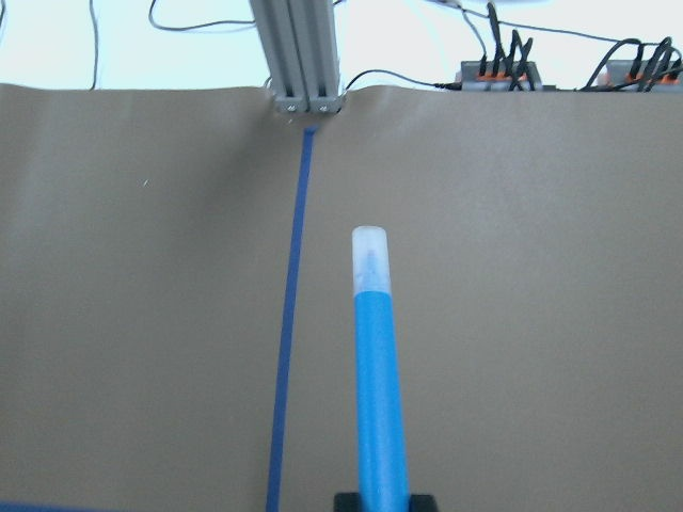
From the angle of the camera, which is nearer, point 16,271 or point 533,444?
point 533,444

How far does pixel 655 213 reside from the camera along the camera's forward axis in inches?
17.10

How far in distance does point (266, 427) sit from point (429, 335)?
13.3cm

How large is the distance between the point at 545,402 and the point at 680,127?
332 mm

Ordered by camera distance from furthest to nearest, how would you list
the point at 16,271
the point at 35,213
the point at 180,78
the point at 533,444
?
the point at 180,78 → the point at 35,213 → the point at 16,271 → the point at 533,444

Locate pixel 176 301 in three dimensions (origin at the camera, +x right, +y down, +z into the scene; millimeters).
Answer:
(-121, 35, 362)

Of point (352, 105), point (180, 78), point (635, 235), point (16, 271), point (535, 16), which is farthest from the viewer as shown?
point (535, 16)

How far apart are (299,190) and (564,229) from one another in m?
0.227

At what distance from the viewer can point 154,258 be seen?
1.232 feet

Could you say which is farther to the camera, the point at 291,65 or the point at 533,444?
the point at 291,65

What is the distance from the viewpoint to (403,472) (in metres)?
0.143

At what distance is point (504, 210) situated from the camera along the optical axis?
0.423 m

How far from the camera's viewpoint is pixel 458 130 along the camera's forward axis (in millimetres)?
464

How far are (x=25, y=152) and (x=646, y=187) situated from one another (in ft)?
1.790

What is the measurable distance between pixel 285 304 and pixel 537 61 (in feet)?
1.731

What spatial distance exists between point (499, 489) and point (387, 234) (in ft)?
0.655

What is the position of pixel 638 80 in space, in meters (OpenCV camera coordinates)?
(0.317, -0.186, 0.524)

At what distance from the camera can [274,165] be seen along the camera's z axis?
1.405 ft

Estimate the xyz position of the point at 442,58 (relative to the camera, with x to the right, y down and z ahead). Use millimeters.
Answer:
(127, -249, 624)

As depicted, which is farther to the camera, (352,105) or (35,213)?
(352,105)

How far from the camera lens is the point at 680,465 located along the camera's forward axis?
334 mm

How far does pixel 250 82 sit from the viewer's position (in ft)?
2.025

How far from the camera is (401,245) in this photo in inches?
15.69
